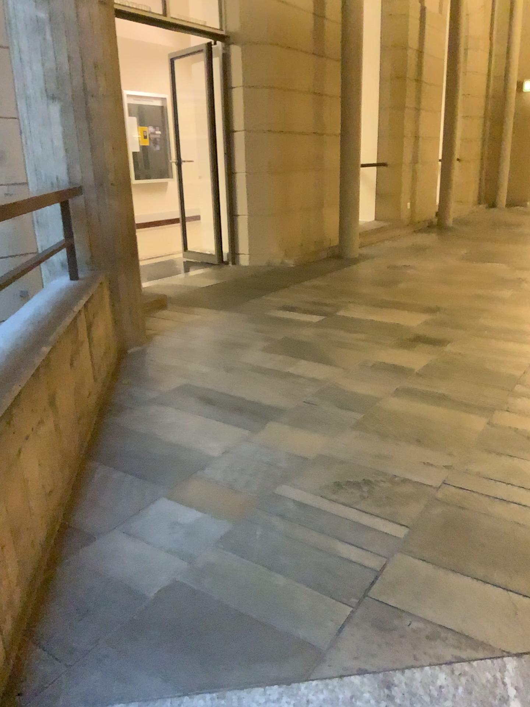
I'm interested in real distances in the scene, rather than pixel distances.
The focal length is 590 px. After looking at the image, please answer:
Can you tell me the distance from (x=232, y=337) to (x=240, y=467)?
1.58m

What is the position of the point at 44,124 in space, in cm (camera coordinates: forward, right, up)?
(289, -108, 109)

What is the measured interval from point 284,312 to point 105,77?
74.8 inches

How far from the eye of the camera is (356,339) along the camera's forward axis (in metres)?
3.51

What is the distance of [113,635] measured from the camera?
1370mm

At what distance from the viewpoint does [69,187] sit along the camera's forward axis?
2.92m

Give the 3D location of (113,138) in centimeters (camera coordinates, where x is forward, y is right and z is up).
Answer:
(302, -78, 107)

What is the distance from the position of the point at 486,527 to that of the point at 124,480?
46.3 inches

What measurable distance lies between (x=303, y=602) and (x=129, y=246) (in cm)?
241

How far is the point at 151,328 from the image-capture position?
12.5 feet

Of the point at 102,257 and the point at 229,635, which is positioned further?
the point at 102,257

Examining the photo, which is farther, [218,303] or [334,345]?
[218,303]

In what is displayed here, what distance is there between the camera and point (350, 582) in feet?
4.97

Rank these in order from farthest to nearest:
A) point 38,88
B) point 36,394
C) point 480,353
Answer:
point 480,353 > point 38,88 > point 36,394

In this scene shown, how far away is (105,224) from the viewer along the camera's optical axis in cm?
309

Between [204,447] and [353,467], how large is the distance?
1.88ft

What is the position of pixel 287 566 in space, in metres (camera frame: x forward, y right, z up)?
(1.58, 0.06, -0.59)

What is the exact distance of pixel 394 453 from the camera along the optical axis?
217 cm

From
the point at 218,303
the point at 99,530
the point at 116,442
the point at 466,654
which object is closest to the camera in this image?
the point at 466,654

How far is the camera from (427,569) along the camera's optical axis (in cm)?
155

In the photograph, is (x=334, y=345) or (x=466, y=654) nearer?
(x=466, y=654)

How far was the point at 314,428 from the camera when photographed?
7.84ft

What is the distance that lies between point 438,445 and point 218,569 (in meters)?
1.04
